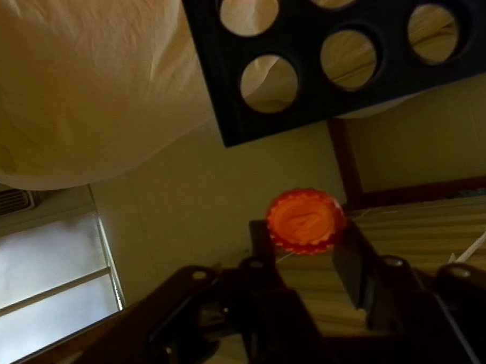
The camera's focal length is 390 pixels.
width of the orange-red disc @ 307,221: 3.1 cm
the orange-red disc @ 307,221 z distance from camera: 15.6 cm
